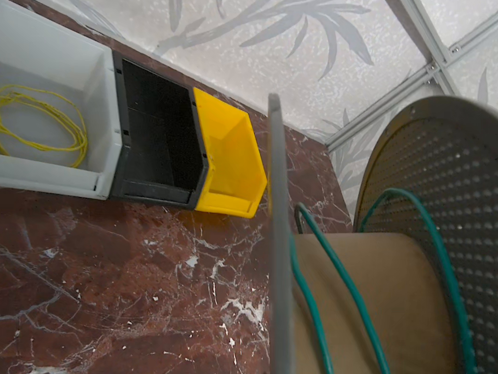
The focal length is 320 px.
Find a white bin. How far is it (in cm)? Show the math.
Pixel: (32, 52)
Edges: (37, 190), (57, 24)
Size in the image = sqrt((57 - 37)^2 + (190 - 24)^2) = 167 px
True size ≈ 18.6 cm
Distance from the camera = focal length * true size / size in the image = 320 * 18.6 / 167 = 35.6 cm
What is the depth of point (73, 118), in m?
0.414
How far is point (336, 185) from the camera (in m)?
0.950
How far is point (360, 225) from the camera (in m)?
0.217
